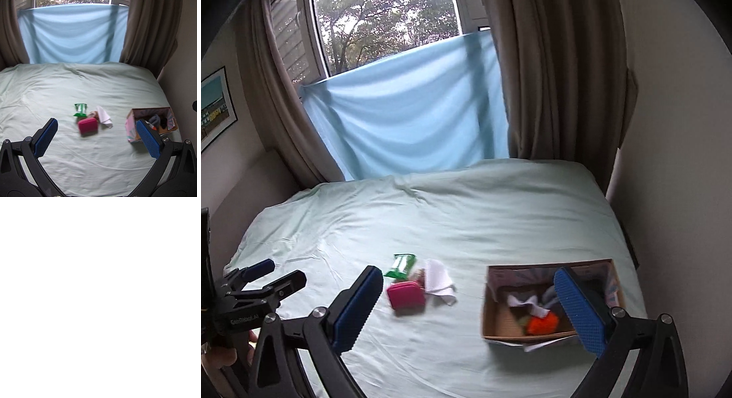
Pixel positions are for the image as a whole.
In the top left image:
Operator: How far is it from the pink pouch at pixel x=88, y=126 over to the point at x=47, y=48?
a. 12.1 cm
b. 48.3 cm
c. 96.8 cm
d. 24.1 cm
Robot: c
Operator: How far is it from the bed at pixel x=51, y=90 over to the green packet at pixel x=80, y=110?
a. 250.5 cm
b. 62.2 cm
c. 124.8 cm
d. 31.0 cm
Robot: d
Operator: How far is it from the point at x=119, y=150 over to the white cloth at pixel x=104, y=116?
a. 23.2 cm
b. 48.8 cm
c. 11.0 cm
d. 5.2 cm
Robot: a
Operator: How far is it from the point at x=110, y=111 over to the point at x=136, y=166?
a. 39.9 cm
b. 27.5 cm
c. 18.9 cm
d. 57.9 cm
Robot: a
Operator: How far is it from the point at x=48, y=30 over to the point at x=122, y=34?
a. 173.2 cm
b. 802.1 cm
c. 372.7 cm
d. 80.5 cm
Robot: d
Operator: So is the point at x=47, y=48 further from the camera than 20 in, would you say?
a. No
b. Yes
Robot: b
